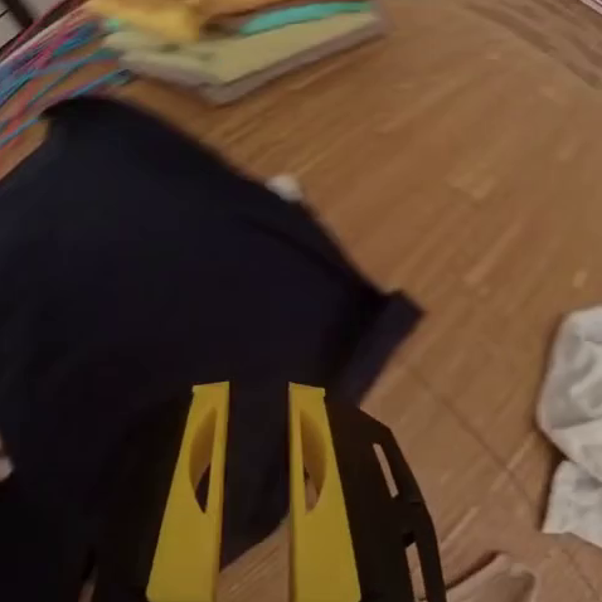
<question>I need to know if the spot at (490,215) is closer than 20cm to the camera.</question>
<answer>nope</answer>
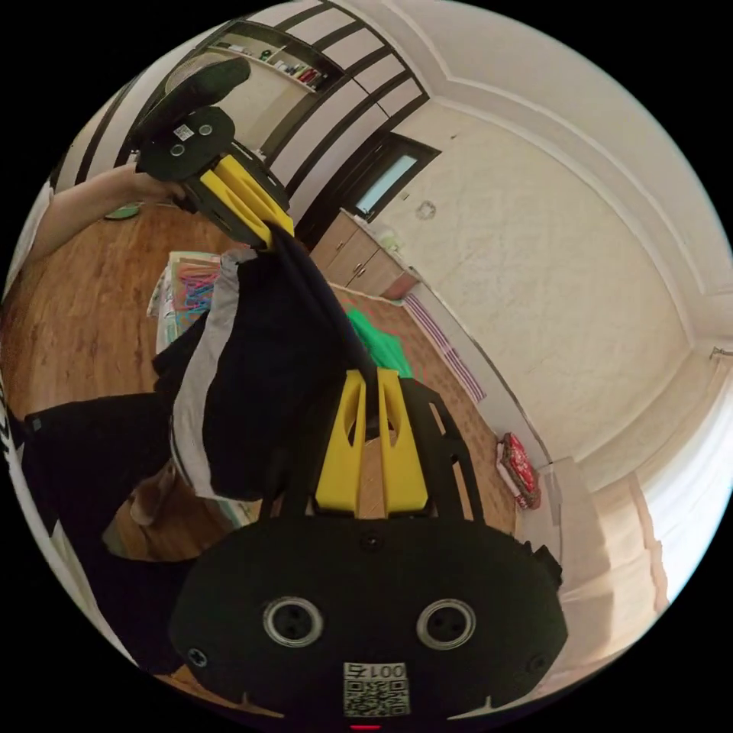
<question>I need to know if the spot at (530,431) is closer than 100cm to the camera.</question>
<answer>nope</answer>
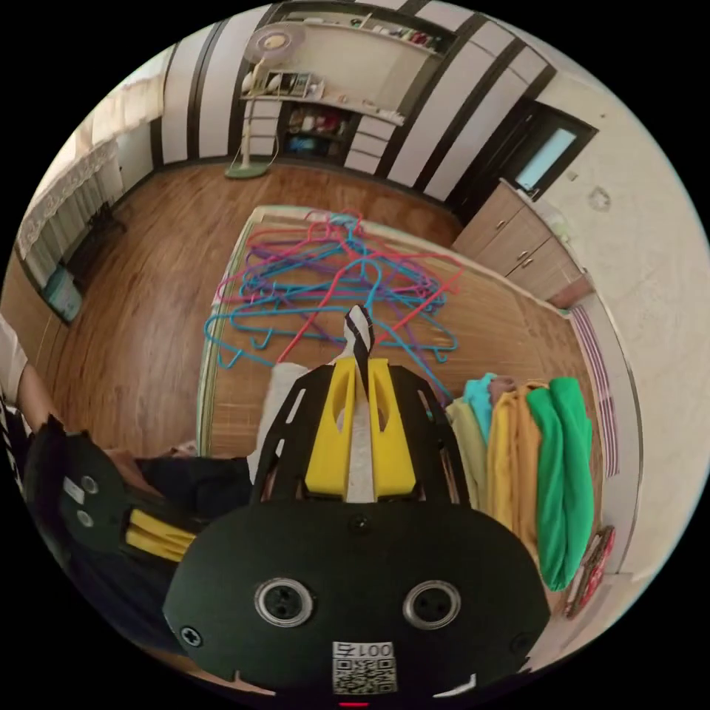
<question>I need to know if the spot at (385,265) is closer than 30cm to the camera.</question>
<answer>nope</answer>
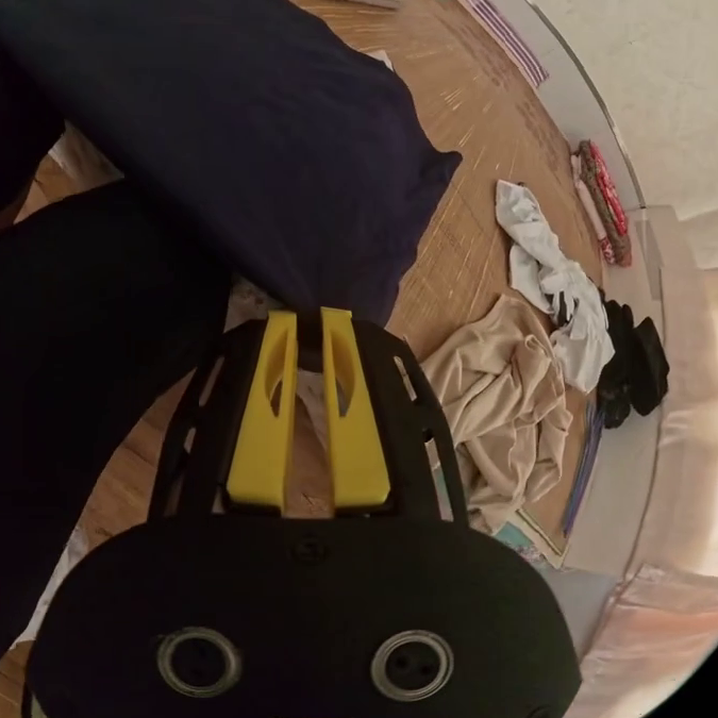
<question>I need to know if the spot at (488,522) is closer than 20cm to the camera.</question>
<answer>nope</answer>
